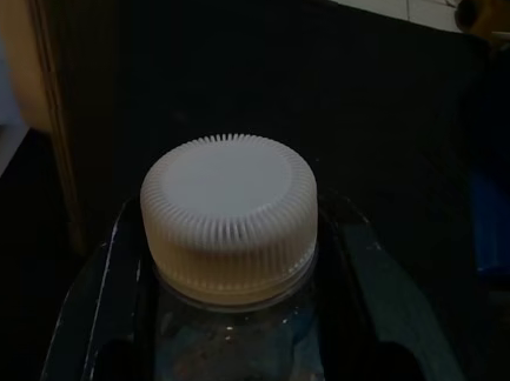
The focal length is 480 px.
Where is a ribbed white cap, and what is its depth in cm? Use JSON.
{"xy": [229, 205], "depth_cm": 6.9}
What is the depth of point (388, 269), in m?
0.069
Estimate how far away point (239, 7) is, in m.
0.849
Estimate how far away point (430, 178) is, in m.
0.675
